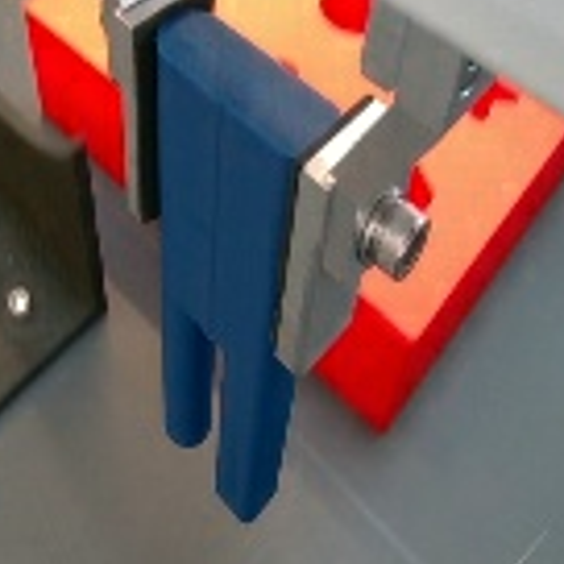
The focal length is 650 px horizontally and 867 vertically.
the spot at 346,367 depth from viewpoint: 11in.
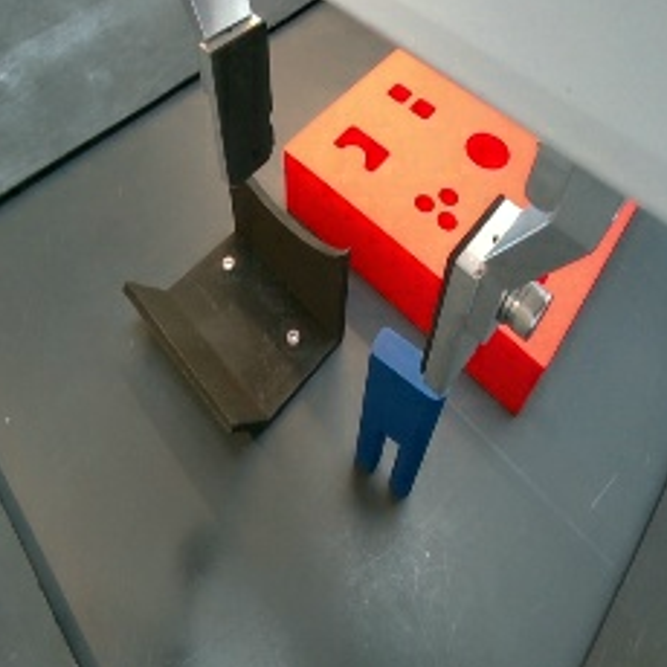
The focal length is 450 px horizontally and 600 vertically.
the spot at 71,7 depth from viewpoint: 16in.
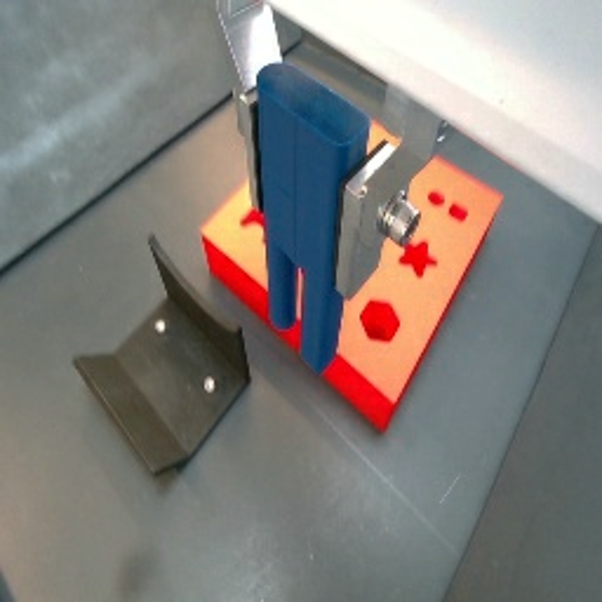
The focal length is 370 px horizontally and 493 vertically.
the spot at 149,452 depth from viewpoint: 12in.
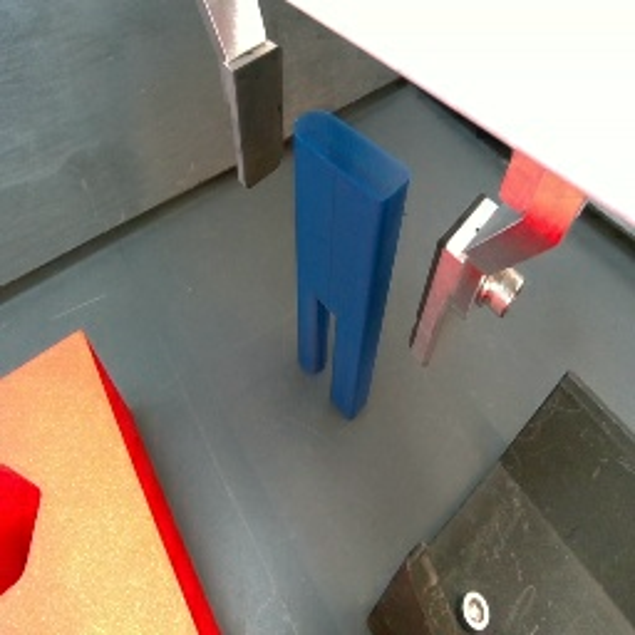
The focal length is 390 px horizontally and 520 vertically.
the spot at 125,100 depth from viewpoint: 9in.
